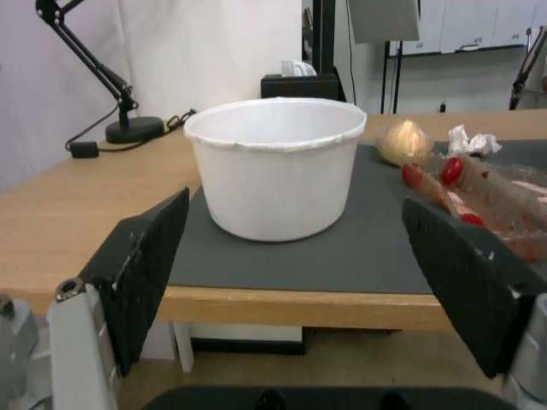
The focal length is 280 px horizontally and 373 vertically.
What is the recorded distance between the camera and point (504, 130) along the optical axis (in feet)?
2.045

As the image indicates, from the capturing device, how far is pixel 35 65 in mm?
834

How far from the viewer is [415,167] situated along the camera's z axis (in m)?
0.391

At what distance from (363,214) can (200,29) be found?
68.5 centimetres

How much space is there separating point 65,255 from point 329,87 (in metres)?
0.606

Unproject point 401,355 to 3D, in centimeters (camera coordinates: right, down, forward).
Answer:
(53.8, 47.7, 115.8)

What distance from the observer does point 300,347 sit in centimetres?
117.4

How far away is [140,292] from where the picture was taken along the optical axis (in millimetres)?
90

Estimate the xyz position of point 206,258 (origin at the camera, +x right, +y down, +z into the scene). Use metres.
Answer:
(-0.074, 0.044, 0.299)

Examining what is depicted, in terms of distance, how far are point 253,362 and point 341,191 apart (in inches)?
39.68

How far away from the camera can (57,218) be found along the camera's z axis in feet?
1.278

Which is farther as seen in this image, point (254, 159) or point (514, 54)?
point (514, 54)

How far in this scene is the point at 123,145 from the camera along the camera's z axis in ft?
2.184

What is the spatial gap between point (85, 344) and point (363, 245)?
0.277 meters

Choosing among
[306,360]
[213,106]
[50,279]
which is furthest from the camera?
[306,360]

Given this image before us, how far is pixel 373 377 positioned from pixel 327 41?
96.4cm

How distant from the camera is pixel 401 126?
18.17 inches

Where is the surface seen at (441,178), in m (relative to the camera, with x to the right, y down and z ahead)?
(0.245, -0.029, 0.404)

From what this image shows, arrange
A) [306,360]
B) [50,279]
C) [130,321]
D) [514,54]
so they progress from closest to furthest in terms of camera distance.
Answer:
[130,321] → [50,279] → [306,360] → [514,54]

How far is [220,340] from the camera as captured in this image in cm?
119.9

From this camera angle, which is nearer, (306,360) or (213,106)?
(213,106)

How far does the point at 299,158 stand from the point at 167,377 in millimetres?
1138

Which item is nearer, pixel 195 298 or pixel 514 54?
pixel 195 298
